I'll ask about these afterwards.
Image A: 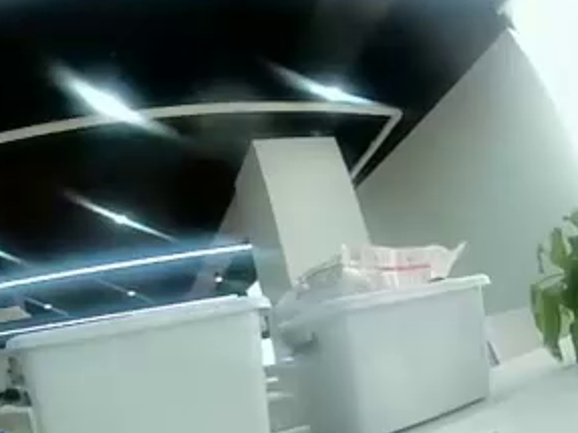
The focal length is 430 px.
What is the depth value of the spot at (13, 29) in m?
1.91

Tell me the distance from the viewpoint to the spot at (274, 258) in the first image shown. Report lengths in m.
3.11

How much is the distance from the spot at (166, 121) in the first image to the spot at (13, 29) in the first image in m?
1.35

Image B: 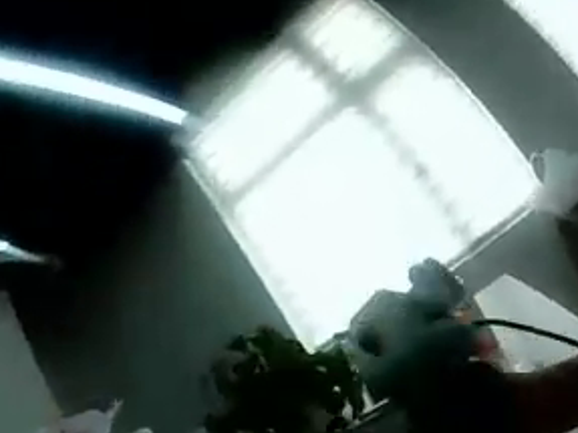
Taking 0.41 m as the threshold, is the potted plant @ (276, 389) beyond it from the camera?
Yes.

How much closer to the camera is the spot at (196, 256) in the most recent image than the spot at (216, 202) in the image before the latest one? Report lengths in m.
1.27

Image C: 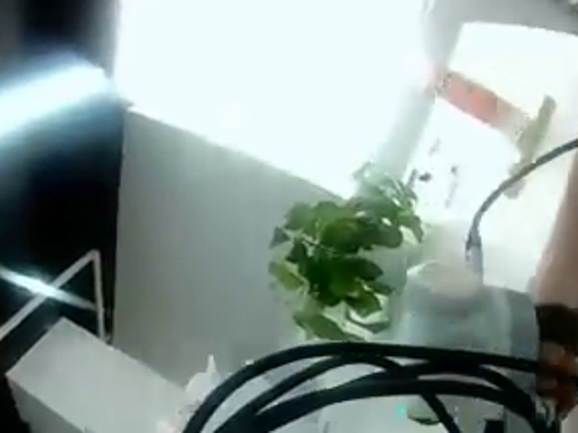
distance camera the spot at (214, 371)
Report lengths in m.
0.88

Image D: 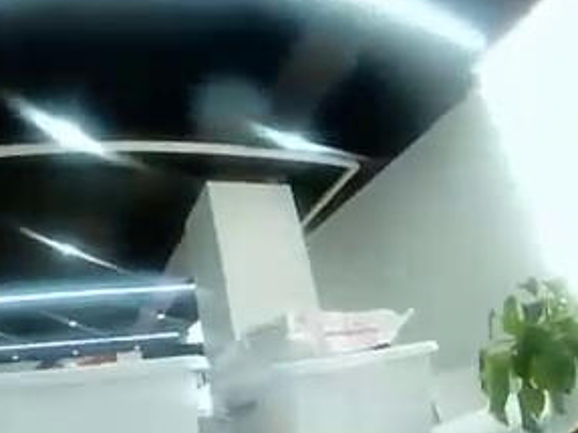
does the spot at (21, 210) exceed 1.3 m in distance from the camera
Yes.

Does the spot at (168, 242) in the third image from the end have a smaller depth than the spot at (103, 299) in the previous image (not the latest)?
Yes.

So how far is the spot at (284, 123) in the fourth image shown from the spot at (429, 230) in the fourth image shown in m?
1.34

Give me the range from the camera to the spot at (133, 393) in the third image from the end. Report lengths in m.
3.13

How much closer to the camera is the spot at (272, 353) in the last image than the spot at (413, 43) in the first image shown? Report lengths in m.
2.18

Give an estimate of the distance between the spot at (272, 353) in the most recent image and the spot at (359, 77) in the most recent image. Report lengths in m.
2.53

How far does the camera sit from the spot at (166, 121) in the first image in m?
3.05

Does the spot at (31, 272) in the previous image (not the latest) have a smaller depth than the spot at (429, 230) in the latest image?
Yes.

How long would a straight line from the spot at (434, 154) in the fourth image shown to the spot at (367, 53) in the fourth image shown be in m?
0.95

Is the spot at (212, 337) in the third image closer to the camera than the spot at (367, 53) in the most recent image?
No.

